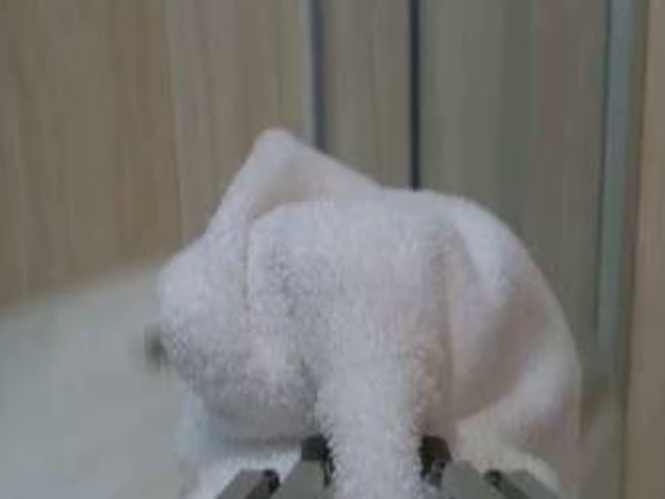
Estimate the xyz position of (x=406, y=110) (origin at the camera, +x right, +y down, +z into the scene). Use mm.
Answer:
(103, -148, 918)

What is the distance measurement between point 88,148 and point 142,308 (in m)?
0.219

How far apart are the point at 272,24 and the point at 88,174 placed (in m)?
0.357

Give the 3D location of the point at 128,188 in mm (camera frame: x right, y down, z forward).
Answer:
(-355, -80, 1129)

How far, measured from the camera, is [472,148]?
861mm

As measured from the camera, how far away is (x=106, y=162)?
109.6 cm

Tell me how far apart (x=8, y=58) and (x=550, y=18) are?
0.774m

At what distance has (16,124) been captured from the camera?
992 mm

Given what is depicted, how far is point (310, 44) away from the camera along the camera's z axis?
1.012 meters

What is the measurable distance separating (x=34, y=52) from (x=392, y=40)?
0.549 m

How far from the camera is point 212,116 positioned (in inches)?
45.92

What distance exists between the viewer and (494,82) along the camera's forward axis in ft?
2.715

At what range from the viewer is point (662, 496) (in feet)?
2.412

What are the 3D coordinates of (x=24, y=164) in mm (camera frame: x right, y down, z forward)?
(-478, -100, 1007)

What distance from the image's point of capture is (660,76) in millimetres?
690

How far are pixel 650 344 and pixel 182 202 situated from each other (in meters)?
0.812

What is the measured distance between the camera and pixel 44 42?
100.7cm
